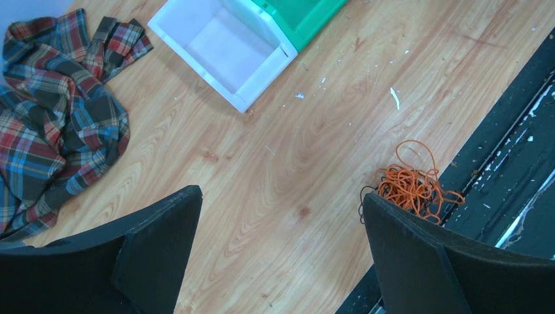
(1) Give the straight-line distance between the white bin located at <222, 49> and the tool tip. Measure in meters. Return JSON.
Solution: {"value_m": 0.379}
